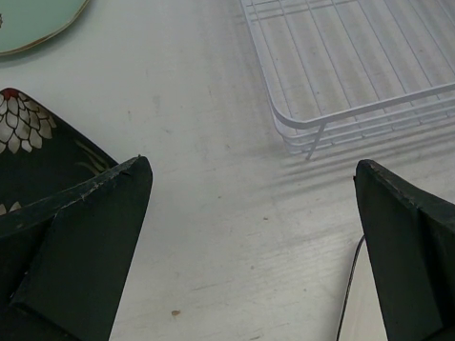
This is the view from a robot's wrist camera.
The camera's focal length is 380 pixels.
**Question:** which way does the white plate at x=353, y=327 need to move to get to the floral plate at x=5, y=141? left or right?
**Answer:** Left

**Question:** Image-space vertical direction of the floral plate at x=5, y=141 relative to the white plate at x=353, y=327: up or down?
**Answer:** Up

